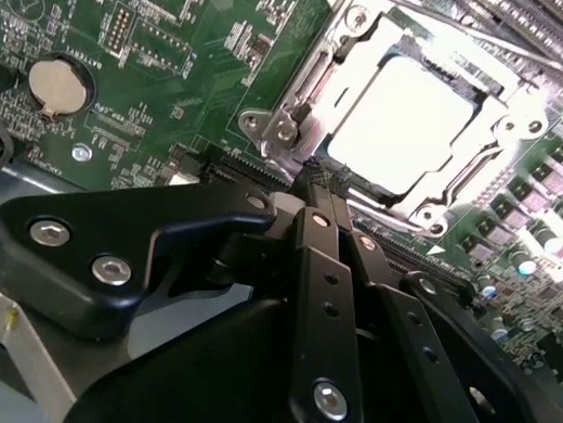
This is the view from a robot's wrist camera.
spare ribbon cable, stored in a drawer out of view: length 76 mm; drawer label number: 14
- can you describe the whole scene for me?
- a black gripper with silver screws comes in from the bottom of the view, over a green computer motherboard. a brightly lit processor sits in a metal socket frame near the top, and a round coin battery is off to the left. small electronic components and white printed markings cover the rest of the board.
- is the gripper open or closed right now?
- it looks closed
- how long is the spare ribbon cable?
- 76 mm
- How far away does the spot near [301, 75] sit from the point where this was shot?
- 0.151 meters or so.
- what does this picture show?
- a black robot gripper reaching over a green circuit board, close to a shiny processor in its metal socket.
